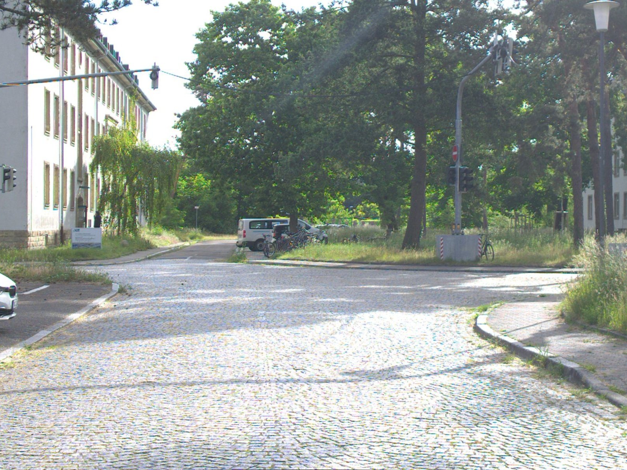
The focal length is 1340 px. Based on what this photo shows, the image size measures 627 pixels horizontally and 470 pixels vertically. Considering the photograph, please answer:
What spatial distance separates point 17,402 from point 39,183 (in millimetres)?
47496

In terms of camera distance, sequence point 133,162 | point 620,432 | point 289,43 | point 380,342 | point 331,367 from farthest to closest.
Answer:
point 133,162 → point 289,43 → point 380,342 → point 331,367 → point 620,432

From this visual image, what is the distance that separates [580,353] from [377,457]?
722cm

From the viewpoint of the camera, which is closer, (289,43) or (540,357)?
(540,357)

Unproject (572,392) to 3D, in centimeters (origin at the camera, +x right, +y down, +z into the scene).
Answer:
(250, 152, 1304)

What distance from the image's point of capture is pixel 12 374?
47.3 ft

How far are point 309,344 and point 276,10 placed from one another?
174 feet

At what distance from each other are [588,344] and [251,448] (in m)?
8.58

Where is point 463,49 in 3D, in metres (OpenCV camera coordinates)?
(5.49, -6.77, 49.32)

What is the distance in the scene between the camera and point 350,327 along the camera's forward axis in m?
20.0

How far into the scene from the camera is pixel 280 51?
224 ft

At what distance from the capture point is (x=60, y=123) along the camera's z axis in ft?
210

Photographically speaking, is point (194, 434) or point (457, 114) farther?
point (457, 114)

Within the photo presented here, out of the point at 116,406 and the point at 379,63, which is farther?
the point at 379,63

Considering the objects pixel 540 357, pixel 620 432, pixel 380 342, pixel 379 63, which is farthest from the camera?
pixel 379 63

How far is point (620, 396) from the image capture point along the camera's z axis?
12484mm

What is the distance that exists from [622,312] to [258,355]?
17.5ft

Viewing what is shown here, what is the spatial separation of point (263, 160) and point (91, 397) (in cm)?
5443

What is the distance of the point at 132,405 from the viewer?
11.4 metres

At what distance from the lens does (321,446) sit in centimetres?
922

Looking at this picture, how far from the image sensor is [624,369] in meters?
13.9

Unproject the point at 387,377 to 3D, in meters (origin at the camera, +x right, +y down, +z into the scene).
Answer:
(0.75, 1.45, 13.75)

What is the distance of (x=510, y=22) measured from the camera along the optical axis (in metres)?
48.3
